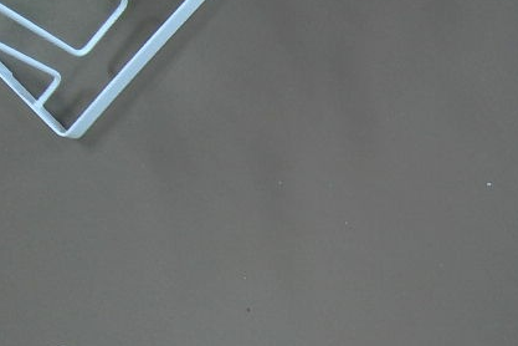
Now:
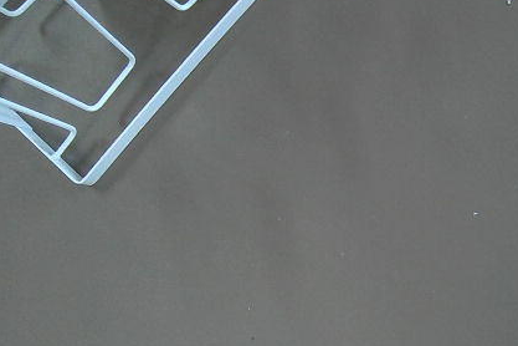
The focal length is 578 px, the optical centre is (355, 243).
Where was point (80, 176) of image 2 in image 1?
[63, 127]
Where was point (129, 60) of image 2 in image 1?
[121, 0]
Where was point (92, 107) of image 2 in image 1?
[79, 51]
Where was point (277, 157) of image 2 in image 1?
[280, 114]
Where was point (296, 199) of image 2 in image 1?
[299, 161]
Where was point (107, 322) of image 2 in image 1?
[91, 287]
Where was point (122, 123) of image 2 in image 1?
[111, 71]
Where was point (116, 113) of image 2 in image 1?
[104, 61]
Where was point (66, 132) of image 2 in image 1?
[49, 78]
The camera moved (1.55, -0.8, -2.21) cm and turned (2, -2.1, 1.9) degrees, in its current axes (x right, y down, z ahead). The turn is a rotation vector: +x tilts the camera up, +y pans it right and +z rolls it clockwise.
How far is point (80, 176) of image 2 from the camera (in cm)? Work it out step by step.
Match in image 1: (63, 127)
Lens distortion: small
With the camera's turn undone = (63, 127) rotated by (-2, 2.1, -1.9) degrees = (88, 159)
Parallax in y = 159 - 176 = -17 px
Pixels from centre = 159 - 243 = -84 px
Depth = (focal length * move down - pixels from centre * move ahead) / parallax = (578 * (-0.8) - (-84) * (-2.21)) / (-17) = (-462.4 - 185.64) / (-17) = -648.04 / (-17) = 38.1 cm
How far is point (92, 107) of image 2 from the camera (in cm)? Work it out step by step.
Match in image 1: (79, 51)
Lens distortion: small
With the camera's turn undone = (79, 51) rotated by (-2, 2.1, -1.9) degrees = (102, 85)
Parallax in y = 85 - 107 = -22 px
Pixels from centre = 85 - 243 = -158 px
Depth = (focal length * move down - pixels from centre * move ahead) / parallax = (578 * (-0.8) - (-158) * (-2.21)) / (-22) = (-462.4 - 349.18) / (-22) = -811.58 / (-22) = 36.9 cm
